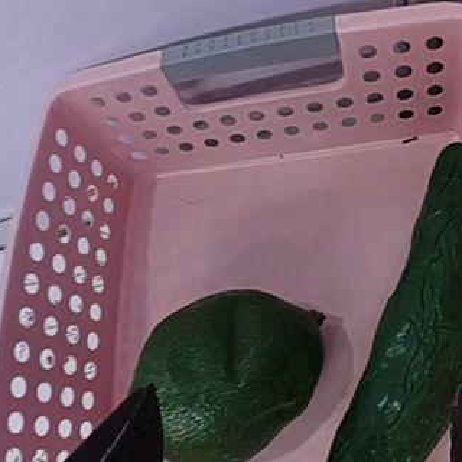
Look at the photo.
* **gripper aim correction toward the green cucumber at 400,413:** right: 3.5 cm, down: 6.3 cm
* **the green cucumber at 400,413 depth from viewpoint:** 15.8 cm
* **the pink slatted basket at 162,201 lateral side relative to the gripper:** left
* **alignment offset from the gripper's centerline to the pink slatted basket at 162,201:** left: 7.7 cm, down: 4.9 cm
